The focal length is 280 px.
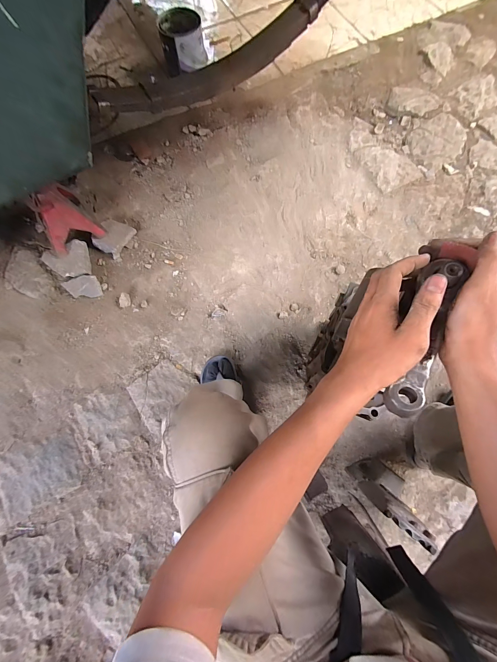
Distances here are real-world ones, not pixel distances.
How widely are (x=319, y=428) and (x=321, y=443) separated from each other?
13 mm

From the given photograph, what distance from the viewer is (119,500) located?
709 mm

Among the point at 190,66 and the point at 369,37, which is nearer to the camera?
the point at 190,66

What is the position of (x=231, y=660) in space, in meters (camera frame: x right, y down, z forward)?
(-0.016, 0.318, 0.269)

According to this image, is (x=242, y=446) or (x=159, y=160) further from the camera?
(x=159, y=160)

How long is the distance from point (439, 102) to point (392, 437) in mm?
1227

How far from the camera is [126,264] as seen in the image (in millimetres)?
890

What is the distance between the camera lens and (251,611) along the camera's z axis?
0.269 meters

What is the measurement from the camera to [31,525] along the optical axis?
0.675 m

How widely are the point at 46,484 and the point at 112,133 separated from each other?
1.122m

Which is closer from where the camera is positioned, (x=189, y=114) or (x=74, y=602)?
(x=74, y=602)

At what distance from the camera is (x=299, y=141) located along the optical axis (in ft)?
3.244

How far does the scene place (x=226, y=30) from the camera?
45.39 inches

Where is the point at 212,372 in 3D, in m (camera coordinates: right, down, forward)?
(-0.096, 0.113, 0.757)

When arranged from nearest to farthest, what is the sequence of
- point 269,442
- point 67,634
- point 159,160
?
point 269,442
point 67,634
point 159,160

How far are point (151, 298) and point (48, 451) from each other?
0.483 m

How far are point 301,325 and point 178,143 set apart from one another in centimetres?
77.1

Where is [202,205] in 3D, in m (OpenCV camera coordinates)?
(-0.154, -0.417, 0.932)

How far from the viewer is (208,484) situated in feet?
0.933

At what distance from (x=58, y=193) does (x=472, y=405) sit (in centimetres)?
95.5

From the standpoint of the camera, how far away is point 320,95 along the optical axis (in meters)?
1.047

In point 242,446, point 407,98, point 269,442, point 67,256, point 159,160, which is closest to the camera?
point 269,442

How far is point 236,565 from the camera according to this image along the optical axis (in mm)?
231
